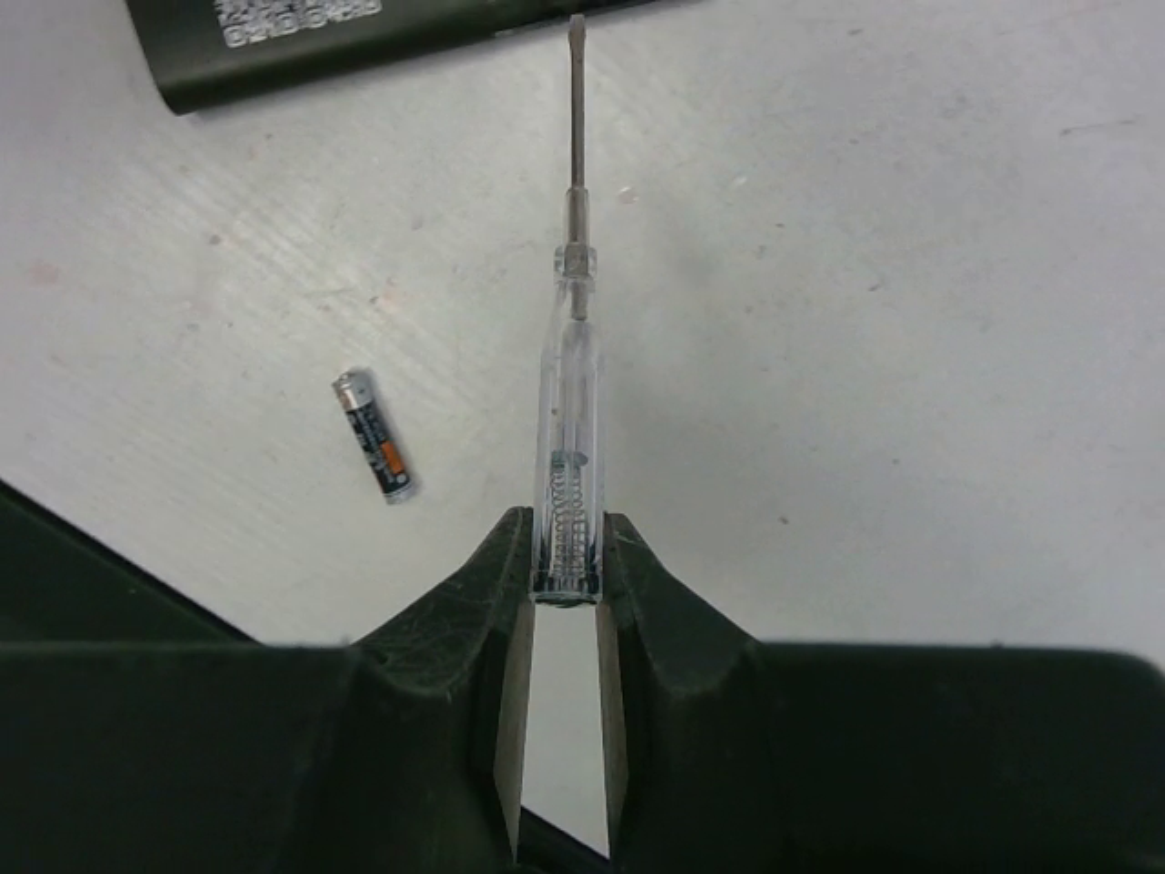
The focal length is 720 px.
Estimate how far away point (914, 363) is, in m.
0.228
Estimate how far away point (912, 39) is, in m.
0.201
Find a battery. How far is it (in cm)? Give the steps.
Position in the image: (354, 386)
Edges: (348, 372), (404, 499)
Size in the image = sqrt((404 - 348)^2 + (499 - 372)^2) = 139 px
Real size: about 4.3 cm
Depth = focal length * real size / size in the image = 720 * 4.3 / 139 = 22.3 cm
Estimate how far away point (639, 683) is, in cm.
6.1
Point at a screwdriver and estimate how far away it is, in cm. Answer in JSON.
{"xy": [568, 474], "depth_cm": 13.0}
